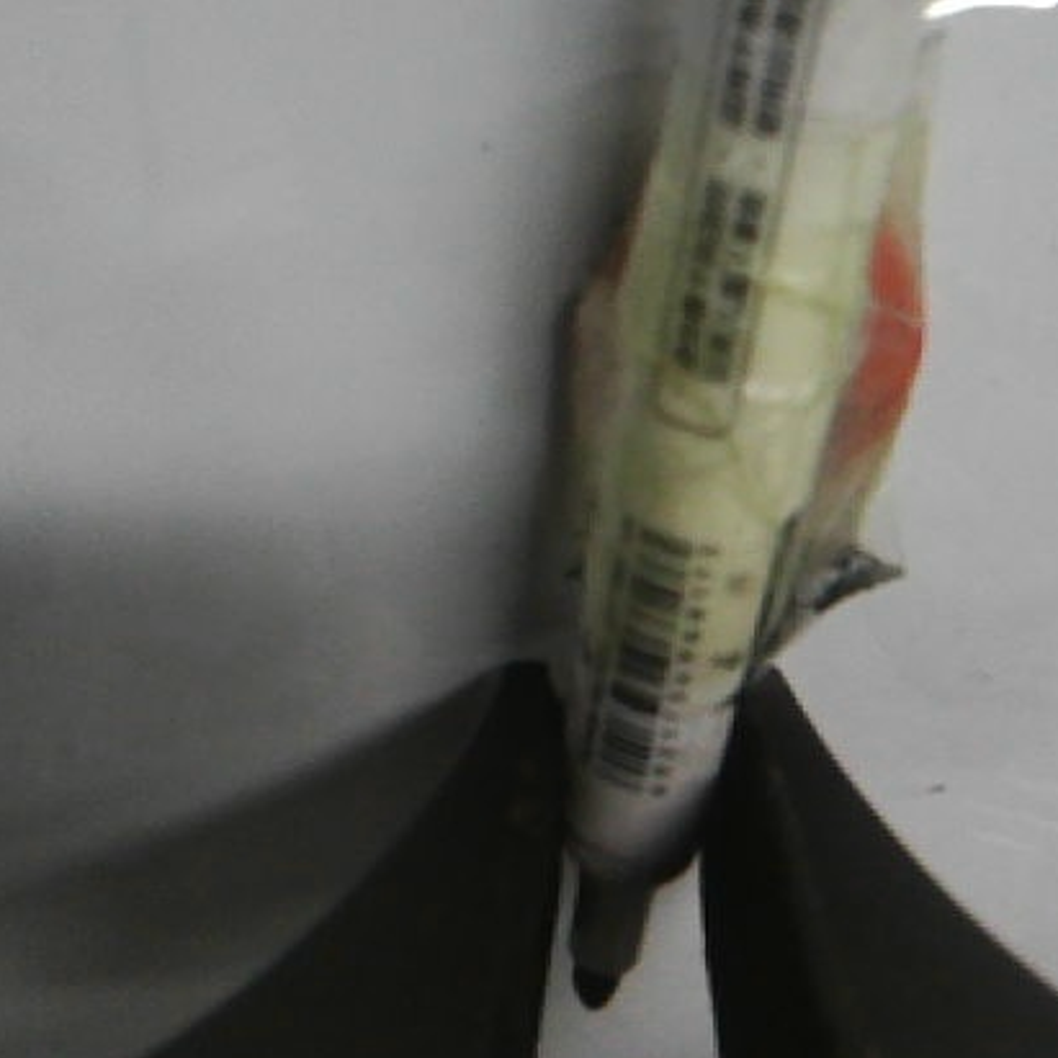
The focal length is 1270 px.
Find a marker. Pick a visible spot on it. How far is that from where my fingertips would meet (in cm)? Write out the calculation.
Where the fingertips would meet: pixel (641, 759), depth ≈ 11.6 cm
Marker: pixel (750, 335), depth ≈ 8.2 cm
Ahead = object depth - fingertip depth = 8.2 - 11.6 = -3.4 cm
Right of the fingertips ≈ 0.7 cm
Down from the fingertips ≈ -3.7 cm
Distance = sqrt(ahead^2 + right^2 + down^2) = sqrt((-3.4)^2 + 0.7^2 + (-3.7)^2) = 5.1 cm
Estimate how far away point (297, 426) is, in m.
0.111
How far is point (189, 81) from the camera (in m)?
0.099
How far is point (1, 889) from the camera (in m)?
0.126
